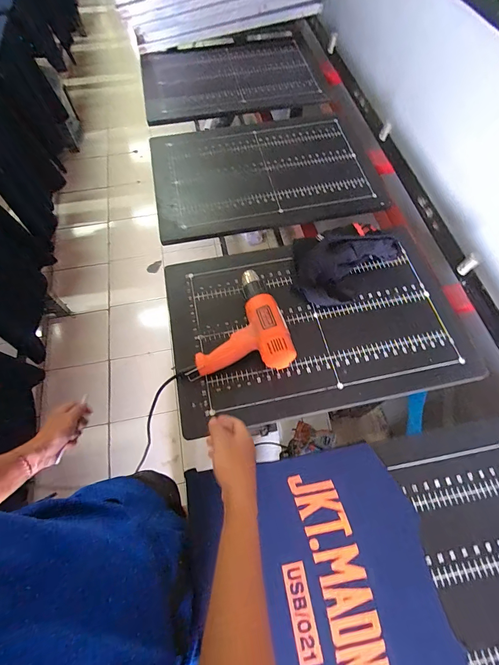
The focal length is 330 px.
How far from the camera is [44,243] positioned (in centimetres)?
138.5

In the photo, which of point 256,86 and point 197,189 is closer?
point 197,189

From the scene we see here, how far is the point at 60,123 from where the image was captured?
2.176m

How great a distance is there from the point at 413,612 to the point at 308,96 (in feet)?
4.529

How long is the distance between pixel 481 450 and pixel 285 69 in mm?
1327

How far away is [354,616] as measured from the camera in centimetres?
48.4

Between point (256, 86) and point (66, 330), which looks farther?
point (66, 330)

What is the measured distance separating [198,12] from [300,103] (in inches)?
21.34

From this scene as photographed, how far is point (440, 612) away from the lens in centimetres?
48.7

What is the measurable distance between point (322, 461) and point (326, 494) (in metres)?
0.053

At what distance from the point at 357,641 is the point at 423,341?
20.30 inches

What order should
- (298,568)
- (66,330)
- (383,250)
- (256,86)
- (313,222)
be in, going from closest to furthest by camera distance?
1. (298,568)
2. (383,250)
3. (313,222)
4. (256,86)
5. (66,330)

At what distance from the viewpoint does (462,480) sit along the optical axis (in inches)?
22.18

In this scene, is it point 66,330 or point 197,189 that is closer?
point 197,189

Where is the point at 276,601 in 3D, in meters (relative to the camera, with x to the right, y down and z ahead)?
(0.040, 0.407, 0.495)

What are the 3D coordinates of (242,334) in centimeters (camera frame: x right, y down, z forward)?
(-1.3, 0.5, 64.1)

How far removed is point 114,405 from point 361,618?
1.428m

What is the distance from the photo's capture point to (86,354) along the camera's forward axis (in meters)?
1.731

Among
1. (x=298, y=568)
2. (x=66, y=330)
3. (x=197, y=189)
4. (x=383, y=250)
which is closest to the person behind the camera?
(x=298, y=568)

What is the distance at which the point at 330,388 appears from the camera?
63.8cm

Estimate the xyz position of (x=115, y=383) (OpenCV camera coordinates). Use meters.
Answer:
(-0.698, 0.266, 1.702)

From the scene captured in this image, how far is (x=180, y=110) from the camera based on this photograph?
3.913 ft

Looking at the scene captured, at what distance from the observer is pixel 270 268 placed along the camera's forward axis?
777mm
